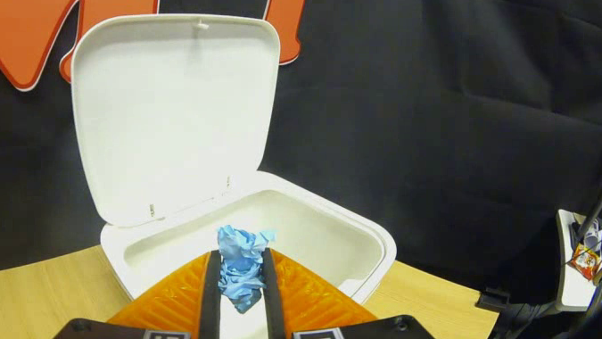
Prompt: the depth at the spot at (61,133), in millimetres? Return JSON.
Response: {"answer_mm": 285}

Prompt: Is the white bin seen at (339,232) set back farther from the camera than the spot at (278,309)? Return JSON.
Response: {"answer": true}

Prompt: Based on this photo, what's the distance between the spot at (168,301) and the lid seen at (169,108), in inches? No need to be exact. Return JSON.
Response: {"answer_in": 7}

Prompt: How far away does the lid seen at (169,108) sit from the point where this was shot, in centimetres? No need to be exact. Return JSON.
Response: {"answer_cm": 22}

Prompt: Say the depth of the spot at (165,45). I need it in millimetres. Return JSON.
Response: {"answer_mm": 181}

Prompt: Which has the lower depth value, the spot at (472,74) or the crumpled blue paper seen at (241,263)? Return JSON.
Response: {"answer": "crumpled blue paper seen at (241,263)"}

